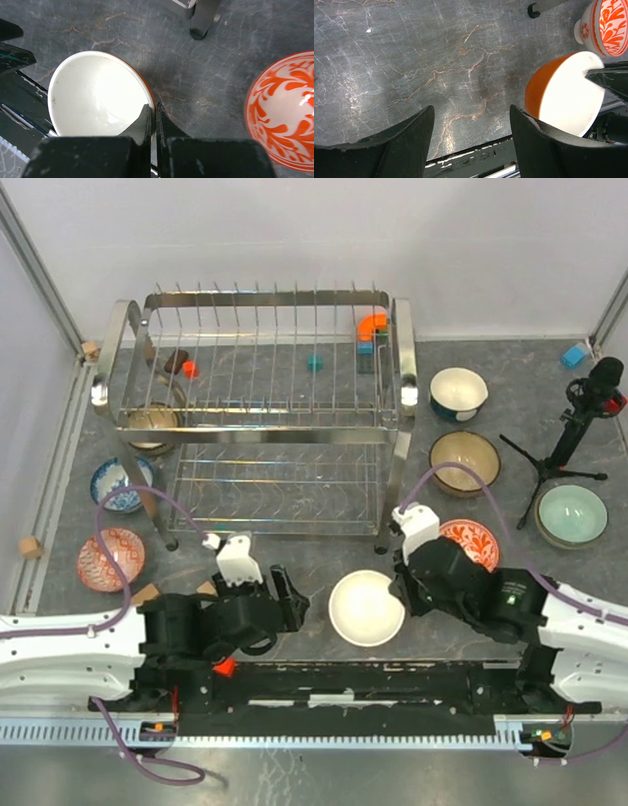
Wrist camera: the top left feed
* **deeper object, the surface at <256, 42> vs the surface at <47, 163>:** surface at <256, 42>
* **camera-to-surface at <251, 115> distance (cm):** 17.1
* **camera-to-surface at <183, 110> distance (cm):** 22.7
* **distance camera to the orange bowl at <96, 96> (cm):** 18.6
